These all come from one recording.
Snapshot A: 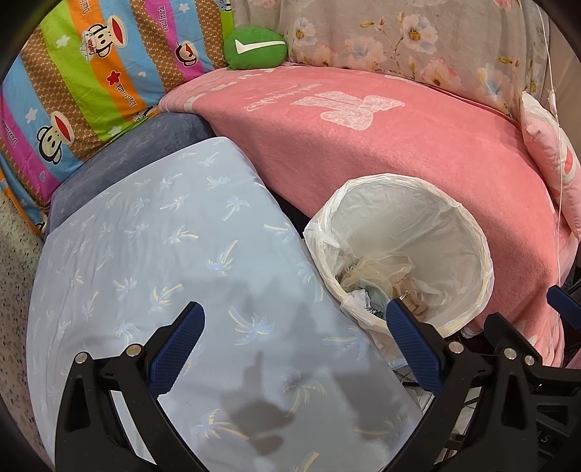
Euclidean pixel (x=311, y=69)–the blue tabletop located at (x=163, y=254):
95.0 cm
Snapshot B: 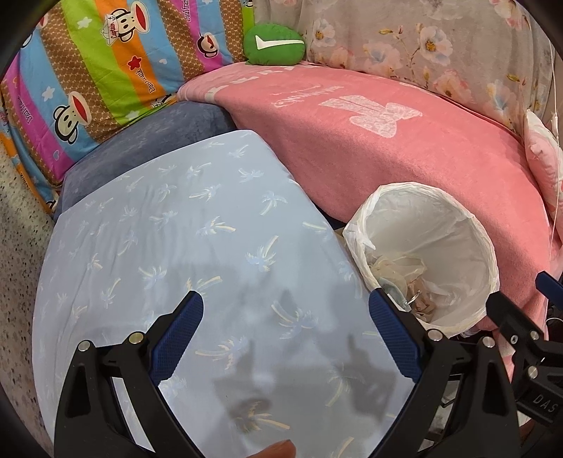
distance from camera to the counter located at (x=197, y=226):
30.9 cm
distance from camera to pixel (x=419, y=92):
60.9 cm
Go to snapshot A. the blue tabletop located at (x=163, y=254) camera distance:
27.8 cm
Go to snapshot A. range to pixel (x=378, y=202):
35.2 cm
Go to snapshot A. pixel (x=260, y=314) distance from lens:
22.1 cm
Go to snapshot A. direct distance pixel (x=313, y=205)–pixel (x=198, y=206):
26.8 cm
